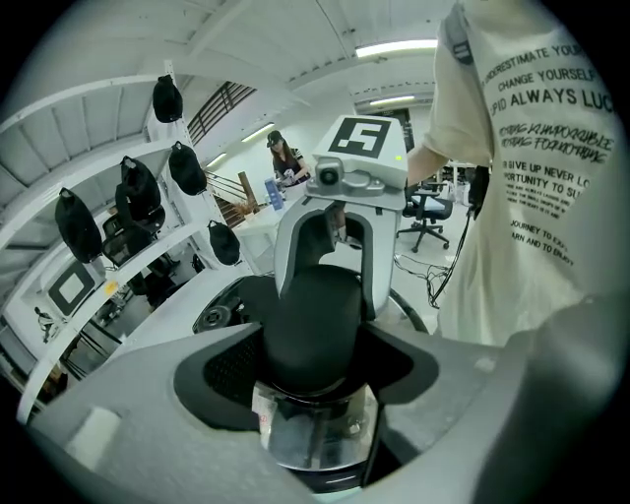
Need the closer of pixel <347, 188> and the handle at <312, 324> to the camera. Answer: the handle at <312, 324>
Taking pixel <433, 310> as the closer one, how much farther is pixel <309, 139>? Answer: 256.5 centimetres
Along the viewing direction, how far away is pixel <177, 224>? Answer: 96.2 centimetres
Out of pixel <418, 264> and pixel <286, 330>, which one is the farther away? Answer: pixel <418, 264>
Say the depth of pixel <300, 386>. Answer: 6.6 centimetres
